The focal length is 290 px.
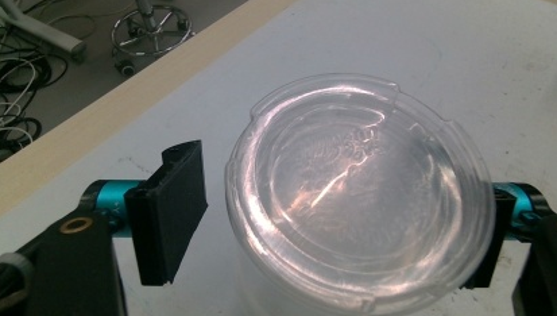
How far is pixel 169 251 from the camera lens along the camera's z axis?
80 millimetres

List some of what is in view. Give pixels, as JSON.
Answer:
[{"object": "clear plastic lid", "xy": [358, 197]}]

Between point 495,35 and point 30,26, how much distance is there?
1659mm

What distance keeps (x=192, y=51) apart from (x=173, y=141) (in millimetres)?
151

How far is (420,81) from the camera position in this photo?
1.077 feet

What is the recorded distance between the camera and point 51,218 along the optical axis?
0.235m

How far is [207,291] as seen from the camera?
0.693ft

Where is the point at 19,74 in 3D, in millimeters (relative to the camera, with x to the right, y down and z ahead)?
(-1065, -341, 1186)

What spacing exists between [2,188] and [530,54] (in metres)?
0.590

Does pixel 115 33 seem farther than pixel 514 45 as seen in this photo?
Yes

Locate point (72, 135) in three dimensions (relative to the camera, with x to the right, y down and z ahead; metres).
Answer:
(-0.213, -0.023, 0.298)

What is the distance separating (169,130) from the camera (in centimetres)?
28.3

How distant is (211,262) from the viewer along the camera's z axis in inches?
8.71

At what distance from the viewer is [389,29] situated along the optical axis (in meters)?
0.377

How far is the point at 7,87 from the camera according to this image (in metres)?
1.151

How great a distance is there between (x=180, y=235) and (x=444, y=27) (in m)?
0.430

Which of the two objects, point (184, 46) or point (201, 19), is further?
point (201, 19)

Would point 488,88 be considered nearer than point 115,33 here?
Yes
